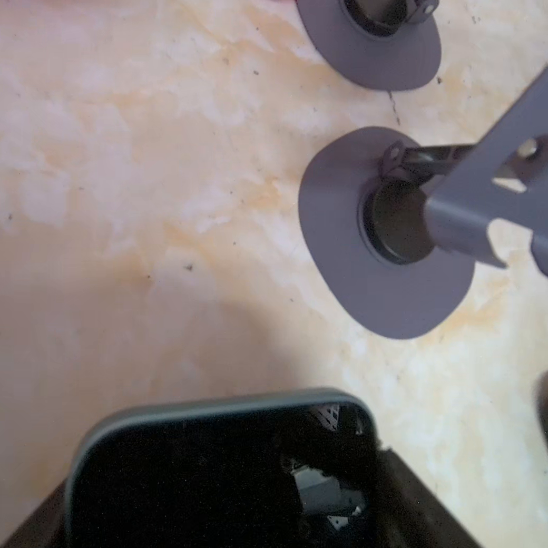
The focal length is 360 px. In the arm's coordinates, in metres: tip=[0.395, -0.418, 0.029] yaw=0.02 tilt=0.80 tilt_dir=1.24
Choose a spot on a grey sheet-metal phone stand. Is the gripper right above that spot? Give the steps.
Grey sheet-metal phone stand: at (345, 242)
Where the gripper would land: (219, 462)
Error right in the picture ≈ 0.048 m
Error up in the picture ≈ 0.071 m
Picture right, in the arm's axes = (cos(yaw), sin(yaw)) = (cos(0.02), sin(0.02)) = (1.000, 0.020)
Picture up, in the arm's axes = (-sin(yaw), cos(yaw)) = (-0.020, 1.000)
Move = error right × picture right + error up × picture up = 0.048 × (1.000, 0.020) + 0.071 × (-0.020, 1.000) = (0.047, 0.072) m
New position = tip + move = (0.395, -0.418) + (0.047, 0.072) = (0.442, -0.346) m
Length of the move = √(0.047² + 0.072²) = 0.086 m
Lined up (within 0.02 m)? 0.086 ≥ 0.02, so no
